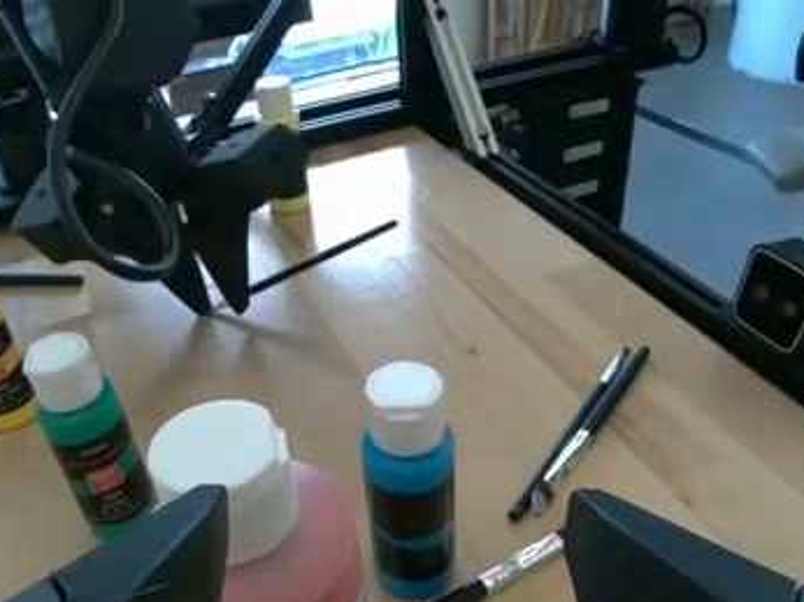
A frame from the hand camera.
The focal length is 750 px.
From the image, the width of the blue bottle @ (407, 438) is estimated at 3.2 cm.
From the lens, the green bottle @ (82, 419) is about 30.5 cm away.
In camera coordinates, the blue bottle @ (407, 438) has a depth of 25.5 cm.
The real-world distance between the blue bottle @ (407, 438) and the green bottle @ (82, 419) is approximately 13.6 cm.
